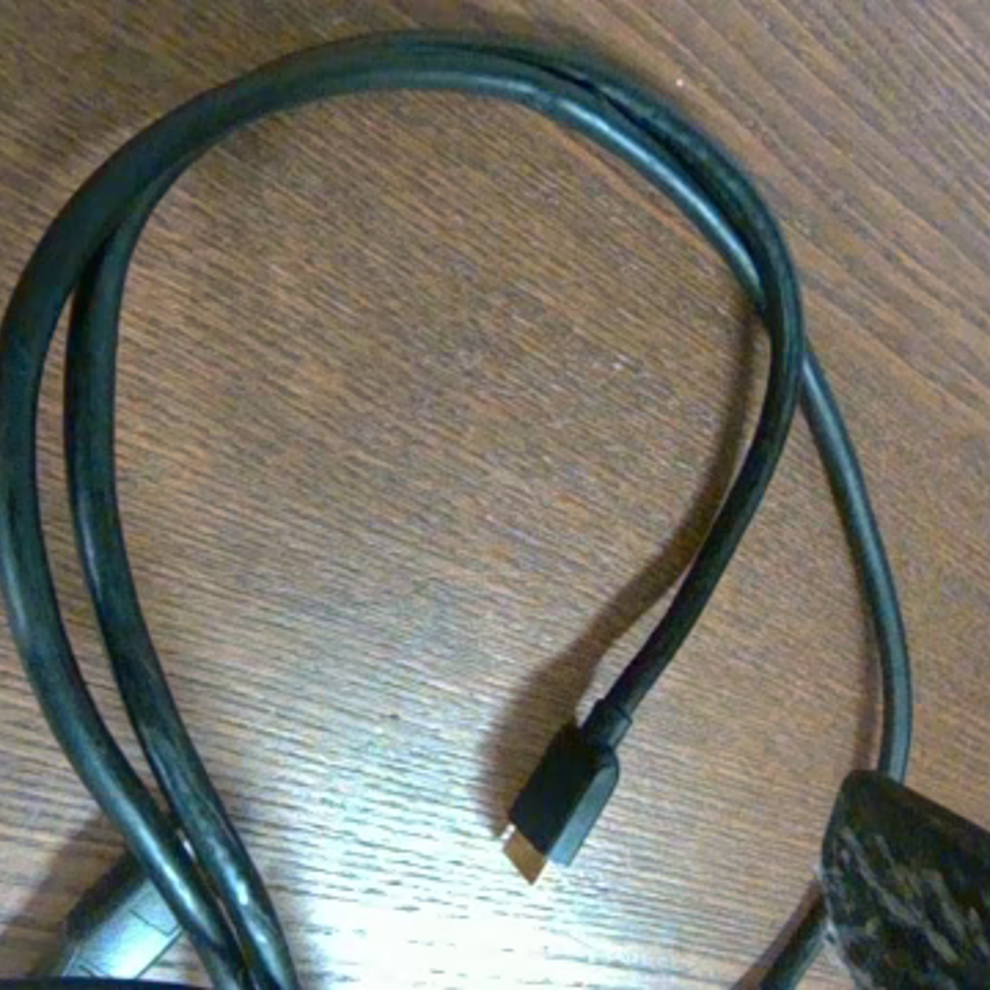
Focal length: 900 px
**Question:** How far should the end effector advance along its axis to be level with the black plug at pixel (567, 787)? Answer in mm. Answer in JSON.
**Answer:** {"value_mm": 54}

**Question:** Left or right: which way must the jaws travel to line up with the black plug at pixel (567, 787)? Answer in JSON.
**Answer:** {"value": "right"}

